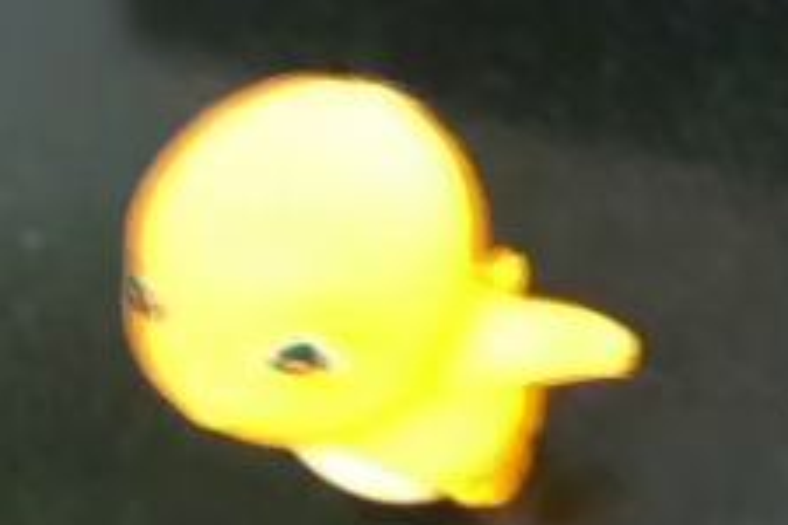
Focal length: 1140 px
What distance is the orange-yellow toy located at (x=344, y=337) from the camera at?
0.193 m
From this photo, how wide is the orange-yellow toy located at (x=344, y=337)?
0.064 m
